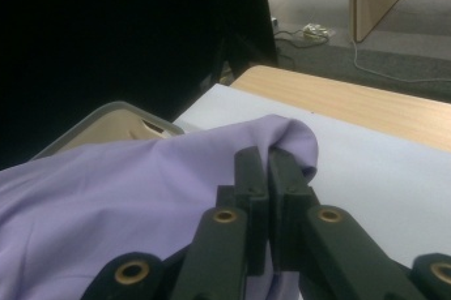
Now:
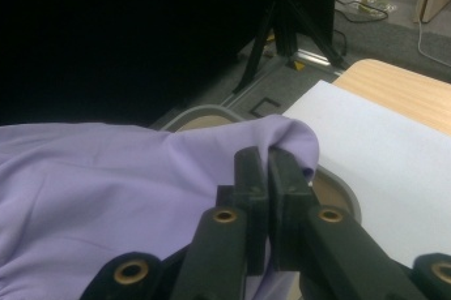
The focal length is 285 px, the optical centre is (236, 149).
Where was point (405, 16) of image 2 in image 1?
[343, 38]
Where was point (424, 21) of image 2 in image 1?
[358, 41]
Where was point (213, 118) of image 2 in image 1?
[117, 111]
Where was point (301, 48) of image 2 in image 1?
hidden
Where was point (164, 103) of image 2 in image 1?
hidden
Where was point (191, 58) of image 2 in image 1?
[154, 92]
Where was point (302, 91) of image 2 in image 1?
hidden
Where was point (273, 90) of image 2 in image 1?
hidden
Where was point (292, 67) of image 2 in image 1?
hidden
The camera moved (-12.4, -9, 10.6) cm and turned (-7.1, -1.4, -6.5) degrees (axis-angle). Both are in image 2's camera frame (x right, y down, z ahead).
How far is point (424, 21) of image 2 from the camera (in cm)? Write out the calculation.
Same point in image 1: (358, 41)
Lens distortion: small
Without the rotation = (358, 41) rotated by (7.1, 1.4, 6.5) degrees = (388, 13)
Disparity in x = 388 − 424 = -36 px
Pixels from centre = 388 − 236 = 152 px
Depth = (focal length × move right − pixels from centre × move ahead) ÷ disparity = (285 × (-12.4) − 152 × 10.6) ÷ (-36) = (-3534 − 1611.2) ÷ (-36) = -5145.2 ÷ (-36) = 142.9 cm
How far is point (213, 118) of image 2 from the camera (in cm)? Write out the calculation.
Same point in image 1: (117, 111)
Lens distortion: small
Without the rotation = (117, 111) rotated by (7.1, 1.4, 6.5) degrees = (129, 62)
Disparity in x = 129 − 213 = -84 px
Pixels from centre = 129 − 236 = -107 px
Depth = (focal length × move right − pixels from centre × move ahead) ÷ disparity = (285 × (-12.4) − (-107) × 10.6) ÷ (-84) = (-3534 − (-1134.2)) ÷ (-84) = -2399.8 ÷ (-84) = 28.6 cm
